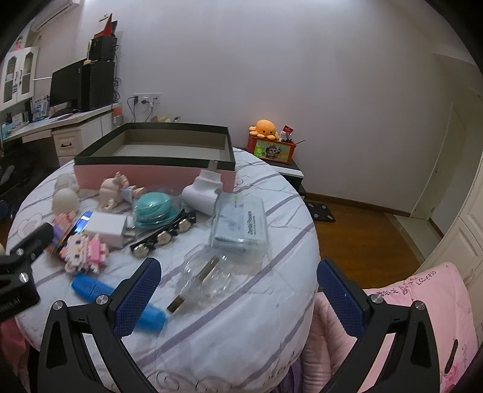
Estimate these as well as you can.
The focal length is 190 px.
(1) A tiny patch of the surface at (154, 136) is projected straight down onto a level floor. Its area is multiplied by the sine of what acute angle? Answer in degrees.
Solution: 13
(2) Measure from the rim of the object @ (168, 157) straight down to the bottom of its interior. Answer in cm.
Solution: 5.3
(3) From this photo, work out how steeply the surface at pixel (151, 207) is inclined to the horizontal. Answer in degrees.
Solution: 15
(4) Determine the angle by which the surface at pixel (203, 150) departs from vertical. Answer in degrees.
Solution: 88
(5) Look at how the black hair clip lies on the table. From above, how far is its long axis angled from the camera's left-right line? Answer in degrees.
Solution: 57
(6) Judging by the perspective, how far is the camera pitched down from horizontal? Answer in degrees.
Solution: 33
